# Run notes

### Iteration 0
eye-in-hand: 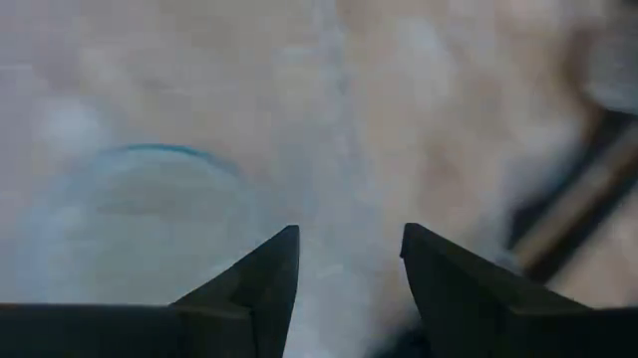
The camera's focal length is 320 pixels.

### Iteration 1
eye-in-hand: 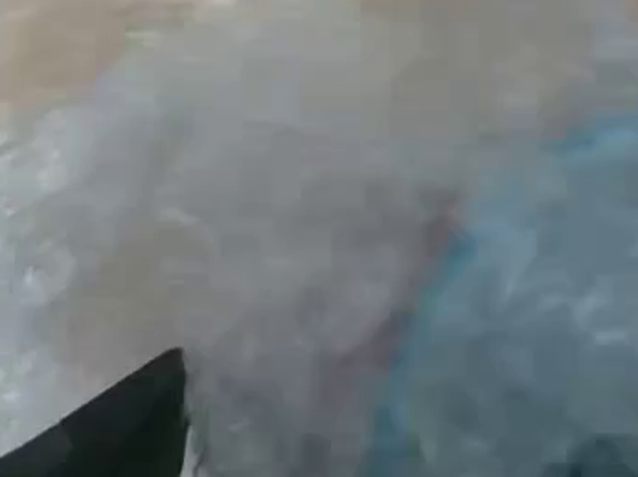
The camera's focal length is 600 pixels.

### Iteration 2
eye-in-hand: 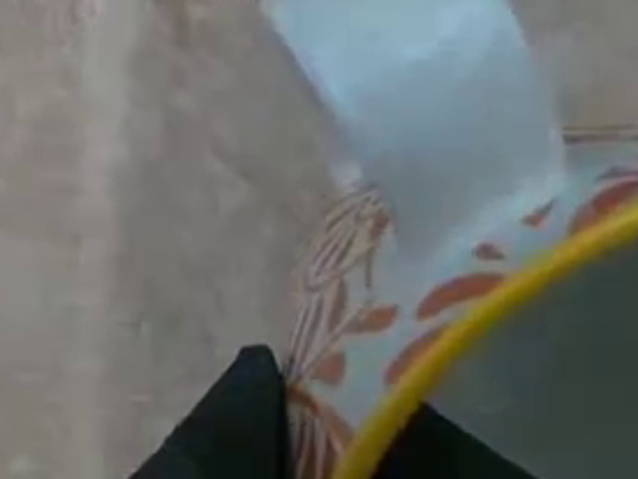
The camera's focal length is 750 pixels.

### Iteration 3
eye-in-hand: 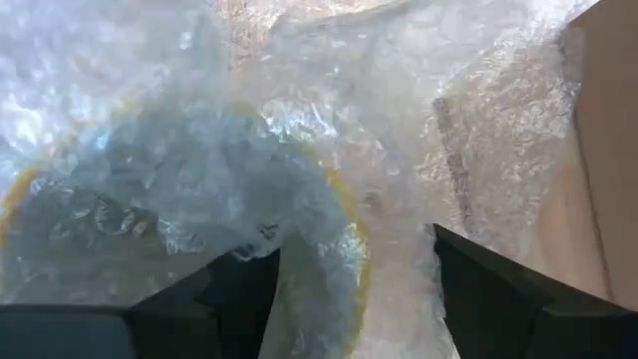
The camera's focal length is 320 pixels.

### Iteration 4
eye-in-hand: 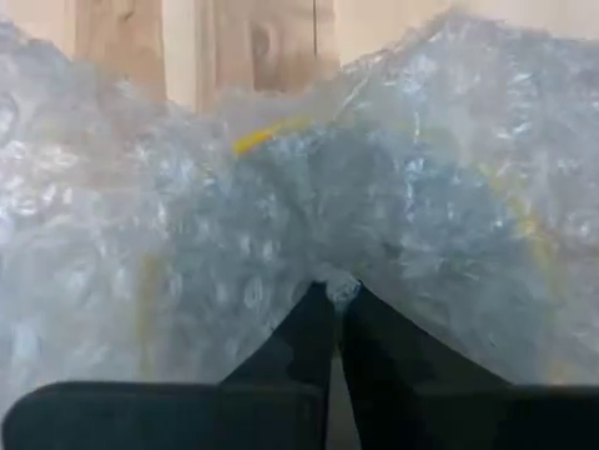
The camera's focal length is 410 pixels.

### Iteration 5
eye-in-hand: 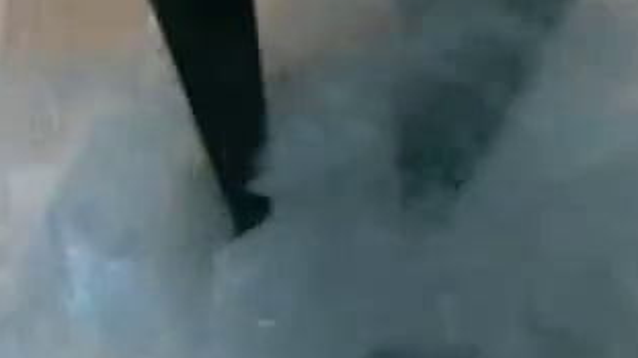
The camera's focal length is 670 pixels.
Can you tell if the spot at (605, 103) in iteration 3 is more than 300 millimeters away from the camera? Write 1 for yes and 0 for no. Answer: 0
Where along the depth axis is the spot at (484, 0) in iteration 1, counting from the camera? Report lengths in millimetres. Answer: 168 millimeters
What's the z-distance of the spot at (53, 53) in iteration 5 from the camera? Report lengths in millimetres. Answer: 219 millimeters
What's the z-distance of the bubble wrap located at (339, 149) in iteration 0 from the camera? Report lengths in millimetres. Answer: 223 millimeters
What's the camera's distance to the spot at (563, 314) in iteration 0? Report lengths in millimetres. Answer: 45 millimeters
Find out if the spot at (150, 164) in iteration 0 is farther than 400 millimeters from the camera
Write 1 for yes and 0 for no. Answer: 0
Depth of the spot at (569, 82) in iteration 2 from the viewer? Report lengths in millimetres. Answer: 178 millimeters
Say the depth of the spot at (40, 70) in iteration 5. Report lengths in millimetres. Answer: 217 millimeters
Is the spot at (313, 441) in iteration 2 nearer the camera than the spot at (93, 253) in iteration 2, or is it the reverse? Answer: The spot at (313, 441) in iteration 2
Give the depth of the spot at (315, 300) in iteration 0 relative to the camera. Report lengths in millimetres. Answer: 216 millimeters
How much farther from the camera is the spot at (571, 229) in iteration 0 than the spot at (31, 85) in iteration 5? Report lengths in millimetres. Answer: 54 millimeters
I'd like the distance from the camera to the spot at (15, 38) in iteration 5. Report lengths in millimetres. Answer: 220 millimeters
